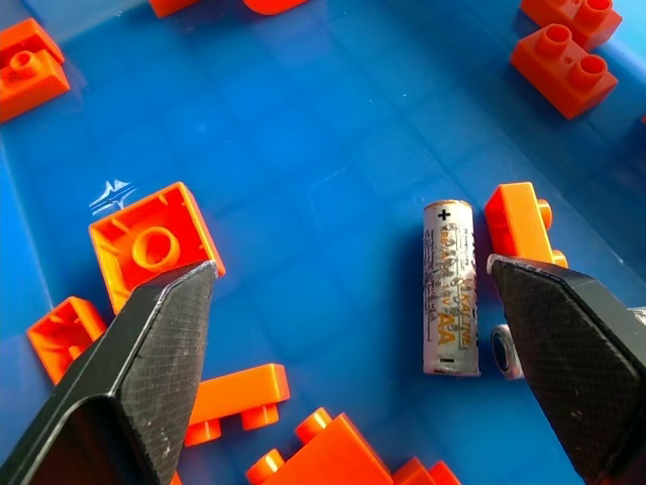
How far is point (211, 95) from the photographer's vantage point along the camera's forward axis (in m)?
0.15

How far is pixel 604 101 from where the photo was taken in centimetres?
13.3

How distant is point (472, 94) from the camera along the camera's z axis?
13.8 centimetres

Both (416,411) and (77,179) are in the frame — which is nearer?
(416,411)

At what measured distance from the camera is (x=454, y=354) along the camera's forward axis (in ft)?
0.33

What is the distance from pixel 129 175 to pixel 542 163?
140mm

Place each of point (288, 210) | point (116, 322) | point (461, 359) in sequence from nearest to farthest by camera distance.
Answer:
point (116, 322)
point (461, 359)
point (288, 210)

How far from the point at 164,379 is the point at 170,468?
1.5 cm

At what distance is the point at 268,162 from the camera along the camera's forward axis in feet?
0.45

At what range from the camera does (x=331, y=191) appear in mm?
131

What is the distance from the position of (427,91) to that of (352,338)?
91 mm

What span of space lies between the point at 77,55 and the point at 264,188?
0.354ft

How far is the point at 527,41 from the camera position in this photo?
13.4 centimetres

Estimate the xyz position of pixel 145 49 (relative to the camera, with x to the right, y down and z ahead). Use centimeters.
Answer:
(-7.2, -8.1, 16.4)

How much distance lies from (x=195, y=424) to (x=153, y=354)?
4.4 centimetres

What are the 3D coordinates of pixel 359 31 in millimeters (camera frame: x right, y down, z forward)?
(16, -83, 156)

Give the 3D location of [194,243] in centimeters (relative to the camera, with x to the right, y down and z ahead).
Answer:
(-3.6, 0.0, 11.6)

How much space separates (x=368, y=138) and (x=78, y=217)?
0.10 m

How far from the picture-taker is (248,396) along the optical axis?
0.324 feet

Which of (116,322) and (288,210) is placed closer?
(116,322)

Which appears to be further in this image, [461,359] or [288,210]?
[288,210]

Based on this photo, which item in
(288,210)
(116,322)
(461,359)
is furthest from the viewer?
(288,210)

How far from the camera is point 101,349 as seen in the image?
2.44 inches
